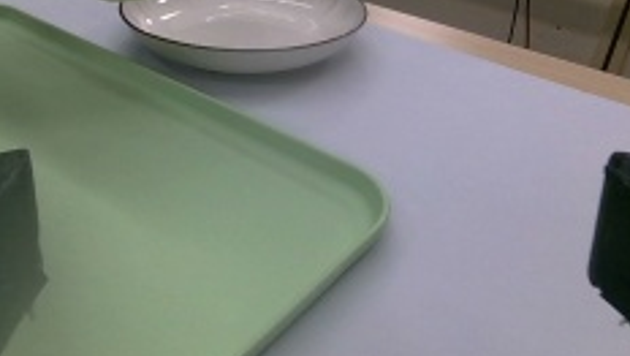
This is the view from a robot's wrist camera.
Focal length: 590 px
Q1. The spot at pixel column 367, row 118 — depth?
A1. The spot at pixel column 367, row 118 sits about 14.2 inches away.

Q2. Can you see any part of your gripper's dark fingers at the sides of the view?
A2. Yes, on both sides.

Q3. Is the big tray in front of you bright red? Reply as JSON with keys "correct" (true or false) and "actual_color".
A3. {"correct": false, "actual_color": "light green"}

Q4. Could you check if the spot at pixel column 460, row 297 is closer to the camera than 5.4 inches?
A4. No

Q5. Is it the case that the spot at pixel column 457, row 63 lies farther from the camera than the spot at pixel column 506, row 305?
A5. Yes

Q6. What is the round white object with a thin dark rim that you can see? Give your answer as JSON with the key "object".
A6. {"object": "shallow bowl or dish"}

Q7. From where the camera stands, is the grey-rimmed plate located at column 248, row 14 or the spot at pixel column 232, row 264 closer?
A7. Going with the spot at pixel column 232, row 264.

